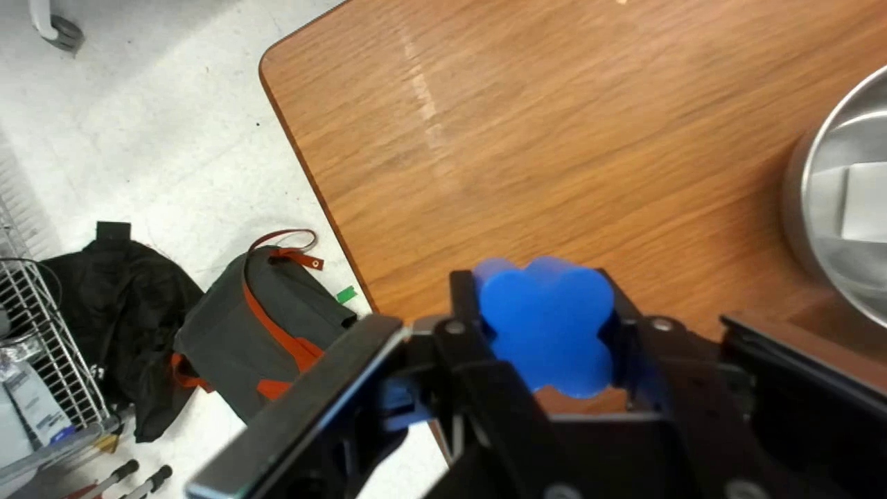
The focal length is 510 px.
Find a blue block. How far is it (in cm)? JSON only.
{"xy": [546, 302], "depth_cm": 14.0}
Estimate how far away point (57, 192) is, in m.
1.104
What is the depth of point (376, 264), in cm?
28.0
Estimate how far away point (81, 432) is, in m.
0.975
